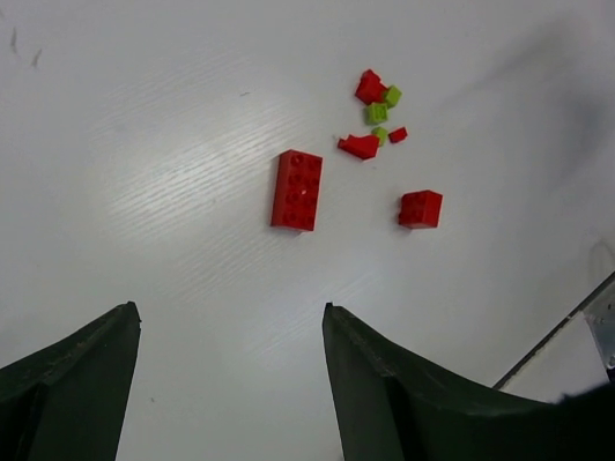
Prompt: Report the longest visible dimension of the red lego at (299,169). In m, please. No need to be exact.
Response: 0.06 metres.

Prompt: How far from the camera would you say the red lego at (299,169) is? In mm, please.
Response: 372 millimetres.

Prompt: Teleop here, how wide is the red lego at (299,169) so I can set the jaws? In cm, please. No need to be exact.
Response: 3 centimetres.

